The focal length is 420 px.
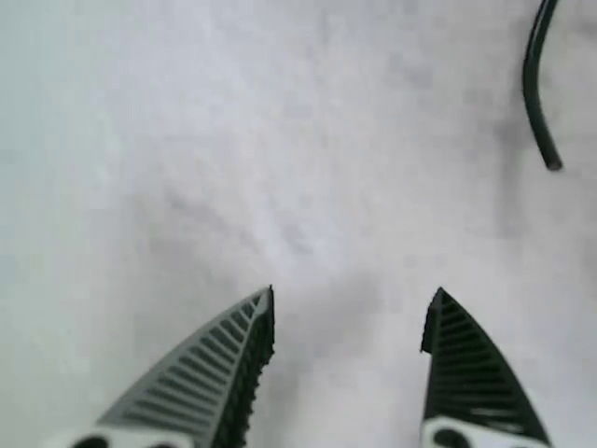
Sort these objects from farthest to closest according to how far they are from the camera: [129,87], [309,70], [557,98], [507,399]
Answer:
[129,87] → [309,70] → [557,98] → [507,399]

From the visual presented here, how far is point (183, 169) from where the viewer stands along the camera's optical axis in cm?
18.2

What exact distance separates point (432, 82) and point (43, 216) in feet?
0.64

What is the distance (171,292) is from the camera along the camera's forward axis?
0.19 m

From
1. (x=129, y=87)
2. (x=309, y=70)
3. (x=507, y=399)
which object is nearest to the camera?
(x=507, y=399)

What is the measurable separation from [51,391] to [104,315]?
60mm

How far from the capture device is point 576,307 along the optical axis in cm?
13.4

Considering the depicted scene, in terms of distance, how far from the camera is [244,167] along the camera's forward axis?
0.564 feet

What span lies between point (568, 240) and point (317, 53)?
0.11 metres

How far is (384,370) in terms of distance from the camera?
0.520ft

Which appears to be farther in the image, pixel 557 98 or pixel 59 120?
pixel 59 120

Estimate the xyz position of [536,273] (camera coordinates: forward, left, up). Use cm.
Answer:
(13.8, -7.7, -1.6)

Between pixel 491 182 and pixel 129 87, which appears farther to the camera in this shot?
pixel 129 87

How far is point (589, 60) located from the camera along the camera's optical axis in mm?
128

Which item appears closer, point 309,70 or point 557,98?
point 557,98

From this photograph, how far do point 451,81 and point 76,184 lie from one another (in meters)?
0.17

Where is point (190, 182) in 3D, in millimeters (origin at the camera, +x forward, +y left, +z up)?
(182, 47, 18)

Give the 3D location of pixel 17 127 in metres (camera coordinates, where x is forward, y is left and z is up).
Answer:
(0.215, 0.144, 0.050)

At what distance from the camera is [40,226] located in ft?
0.71

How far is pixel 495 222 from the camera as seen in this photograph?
14.1 cm

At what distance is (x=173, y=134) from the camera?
183 millimetres

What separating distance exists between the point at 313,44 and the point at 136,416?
5.28 inches

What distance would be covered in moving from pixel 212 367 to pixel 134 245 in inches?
4.72
